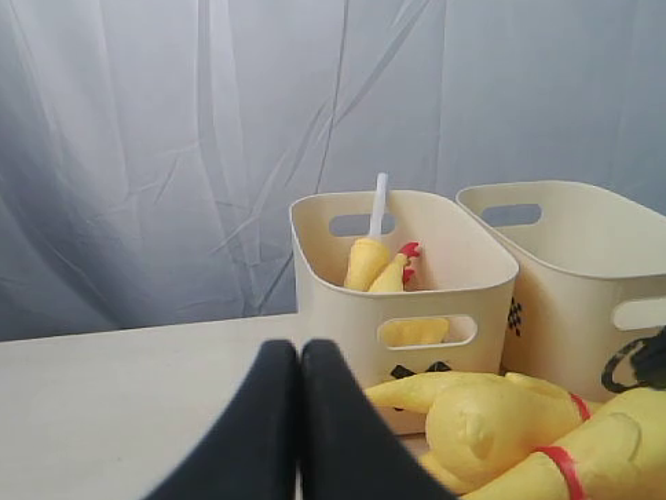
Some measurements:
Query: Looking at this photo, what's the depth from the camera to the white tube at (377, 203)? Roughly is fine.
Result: ~0.75 m
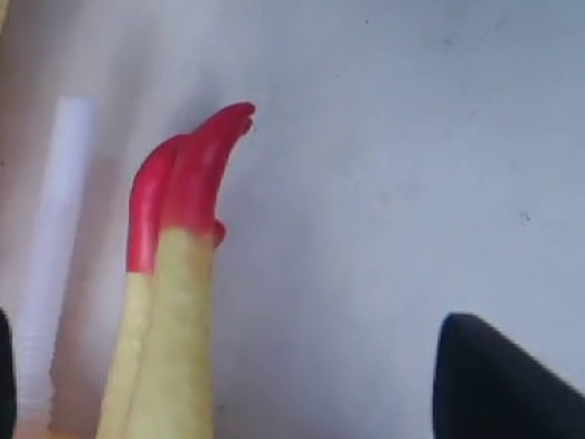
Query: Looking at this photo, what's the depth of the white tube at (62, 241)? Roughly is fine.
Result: ~0.24 m
